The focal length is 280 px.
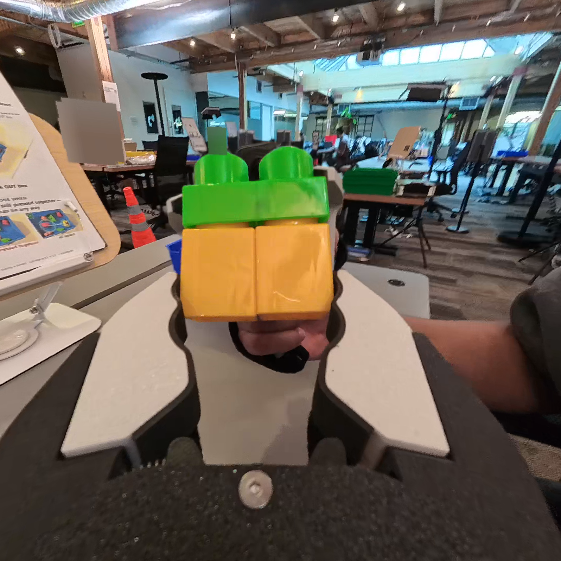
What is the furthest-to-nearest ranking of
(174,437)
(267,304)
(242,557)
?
1. (267,304)
2. (174,437)
3. (242,557)

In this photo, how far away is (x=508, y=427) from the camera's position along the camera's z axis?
1.147 feet

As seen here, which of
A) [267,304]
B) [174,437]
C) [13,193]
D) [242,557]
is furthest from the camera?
[13,193]

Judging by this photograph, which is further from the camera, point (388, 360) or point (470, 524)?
point (388, 360)

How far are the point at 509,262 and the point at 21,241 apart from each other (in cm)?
341.2

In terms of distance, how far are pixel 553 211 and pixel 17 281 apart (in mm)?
4823

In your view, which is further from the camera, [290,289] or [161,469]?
[290,289]

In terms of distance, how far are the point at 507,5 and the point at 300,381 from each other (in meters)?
7.702

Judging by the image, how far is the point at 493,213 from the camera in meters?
4.612

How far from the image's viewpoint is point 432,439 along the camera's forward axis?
0.061 metres

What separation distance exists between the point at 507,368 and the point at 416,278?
37.9 centimetres

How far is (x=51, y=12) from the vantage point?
4.231 meters

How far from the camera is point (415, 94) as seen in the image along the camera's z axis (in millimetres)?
2327

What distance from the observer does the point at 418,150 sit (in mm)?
4328

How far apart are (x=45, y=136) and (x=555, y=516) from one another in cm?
79.8

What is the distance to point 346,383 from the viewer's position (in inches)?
2.87

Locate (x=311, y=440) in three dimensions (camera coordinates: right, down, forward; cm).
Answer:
(3.0, 16.5, 28.7)

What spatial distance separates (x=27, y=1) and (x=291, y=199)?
6.678 metres

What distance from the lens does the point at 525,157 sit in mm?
4581

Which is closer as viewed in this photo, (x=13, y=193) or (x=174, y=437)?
(x=174, y=437)

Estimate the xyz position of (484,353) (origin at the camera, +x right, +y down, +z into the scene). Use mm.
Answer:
(214, 78, 315)

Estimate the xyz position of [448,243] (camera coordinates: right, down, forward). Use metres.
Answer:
(1.795, -0.394, 3.233)

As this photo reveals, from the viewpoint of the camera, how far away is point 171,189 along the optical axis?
3.039m
